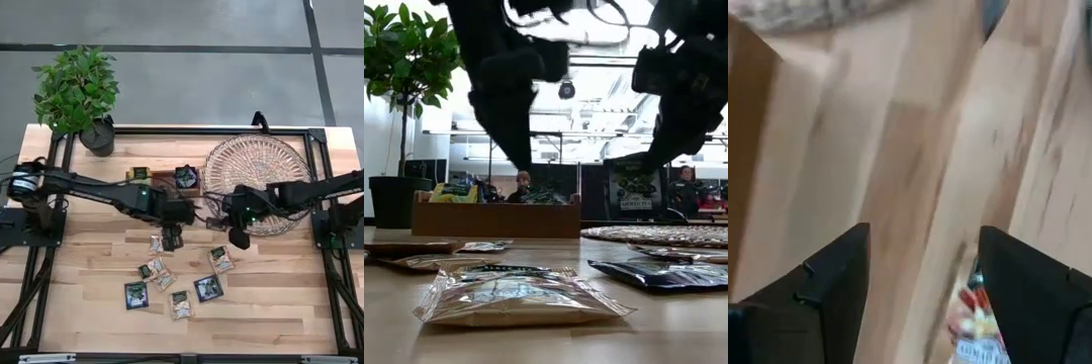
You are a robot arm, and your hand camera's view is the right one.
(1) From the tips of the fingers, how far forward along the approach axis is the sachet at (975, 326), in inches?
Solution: 2.0
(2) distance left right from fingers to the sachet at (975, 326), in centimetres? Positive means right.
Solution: +3.1
